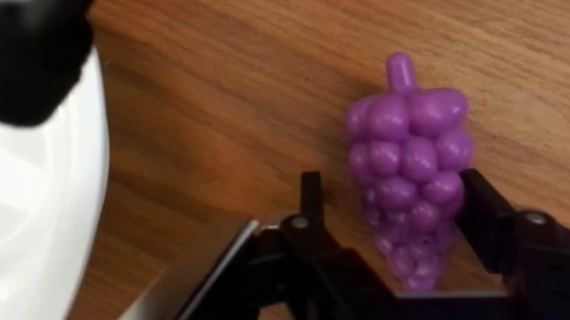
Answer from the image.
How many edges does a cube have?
A cube has twelve edges.
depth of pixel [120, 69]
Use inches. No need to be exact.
About 8 inches.
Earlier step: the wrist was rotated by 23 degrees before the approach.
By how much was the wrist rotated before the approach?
23 degrees
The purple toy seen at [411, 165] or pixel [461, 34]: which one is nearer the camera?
The purple toy seen at [411, 165].
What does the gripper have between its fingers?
A toy bunch of grapes
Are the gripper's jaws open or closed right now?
The gripper is open.
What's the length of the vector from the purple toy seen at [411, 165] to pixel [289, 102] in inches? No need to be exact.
About 3 inches.
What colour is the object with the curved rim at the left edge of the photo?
White
